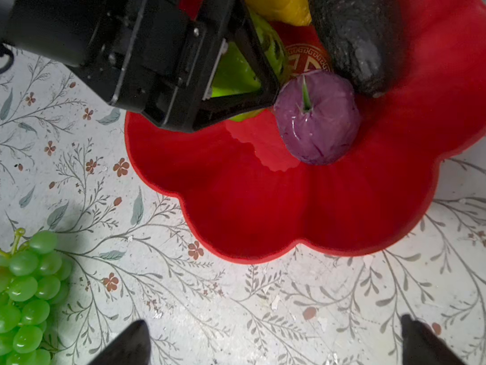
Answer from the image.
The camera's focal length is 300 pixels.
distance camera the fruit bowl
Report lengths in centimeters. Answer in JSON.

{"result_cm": 21.7}

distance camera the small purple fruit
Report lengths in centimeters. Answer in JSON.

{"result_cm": 18.6}

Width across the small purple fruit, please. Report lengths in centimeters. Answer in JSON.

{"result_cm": 5.2}

